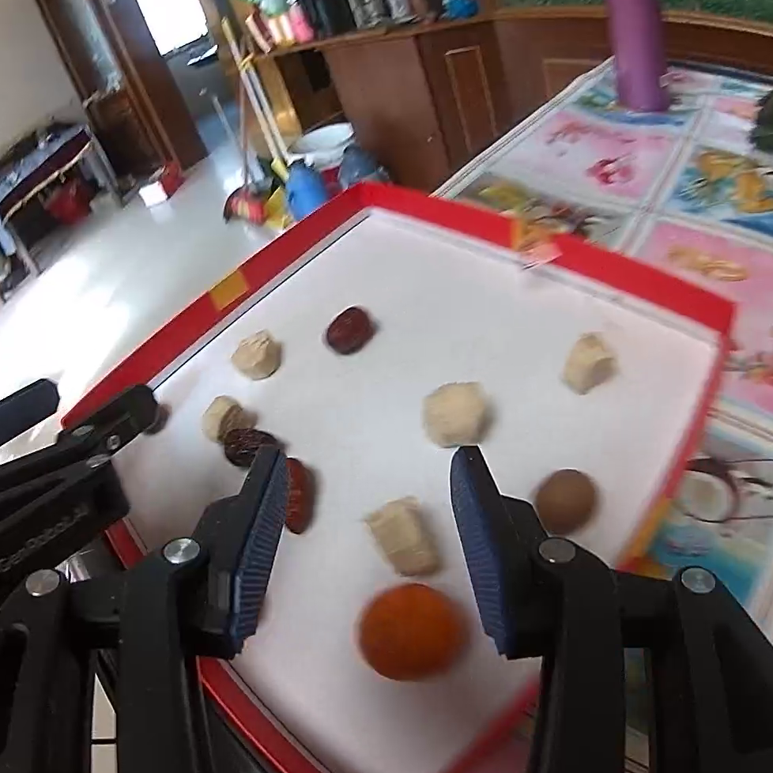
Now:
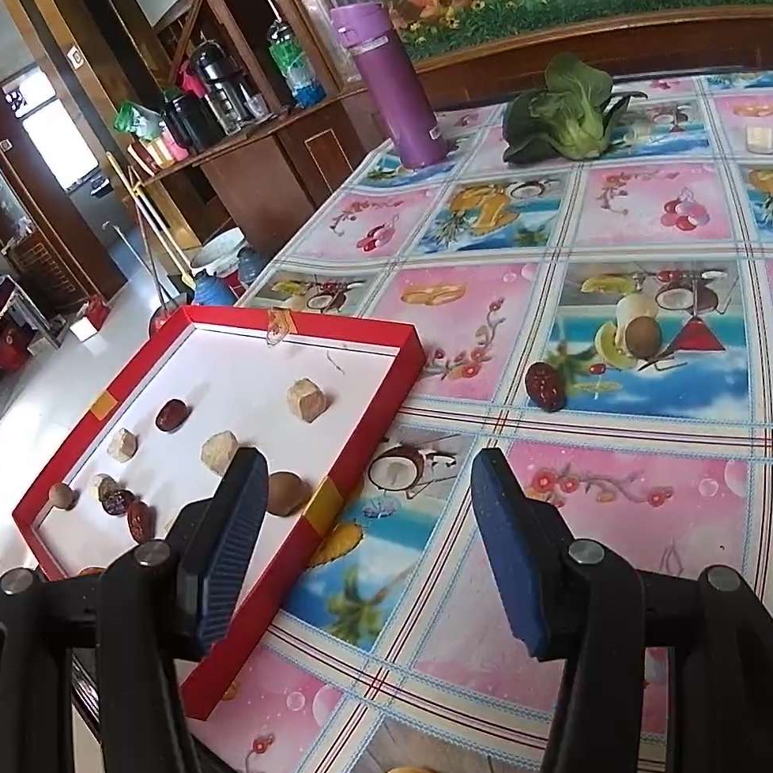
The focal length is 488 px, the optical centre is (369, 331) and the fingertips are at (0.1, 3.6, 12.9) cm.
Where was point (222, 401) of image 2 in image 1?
[438, 329]
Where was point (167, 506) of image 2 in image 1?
[340, 477]
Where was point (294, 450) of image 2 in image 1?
[562, 430]
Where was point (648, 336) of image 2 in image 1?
out of view
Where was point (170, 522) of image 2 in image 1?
[364, 516]
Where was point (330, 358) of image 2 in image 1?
[596, 310]
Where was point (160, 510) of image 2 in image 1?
[326, 479]
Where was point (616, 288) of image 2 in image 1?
out of view
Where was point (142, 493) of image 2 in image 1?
[292, 442]
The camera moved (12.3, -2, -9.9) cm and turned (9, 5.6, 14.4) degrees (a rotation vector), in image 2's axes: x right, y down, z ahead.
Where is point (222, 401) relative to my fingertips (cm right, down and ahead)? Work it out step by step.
In image 1: (438, 329)
Lens distortion: small
With the camera's turn undone = (438, 329) rotated by (-9, -5.6, -14.4) degrees = (398, 394)
Parallax in x = 398 − 222 = 176 px
Pixels from centre = 398 − 369 = 29 px
Depth = (focal length × move right − pixels from centre × move ahead) ÷ parallax = (488 × 12.3 − 29 × (-9.9)) ÷ 176 = (6002.4 − (-287.1)) ÷ 176 = 6289.5 ÷ 176 = 35.7 cm
Right of the camera ≈ -11.2 cm
Down from the camera ≈ 5.3 cm
Offset = (right, down, depth) − fingertips = (-11.2, 5.3, 35.7) − (0.1, 3.6, 12.9) = (-11.3, 1.7, 22.8) cm
Would the fingertips close on that exact spot? no
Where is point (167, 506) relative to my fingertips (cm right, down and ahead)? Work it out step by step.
In image 1: (340, 477)
Lens distortion: too large to triangulate
Depth ≈ 29.2 cm
Right of the camera ≈ -13.5 cm
Down from the camera ≈ 11.7 cm
Offset = (right, down, depth) − fingertips = (-13.5, 11.7, 29.2) − (0.1, 3.6, 12.9) = (-13.6, 8.1, 16.3) cm
Would the fingertips close on that exact spot? no
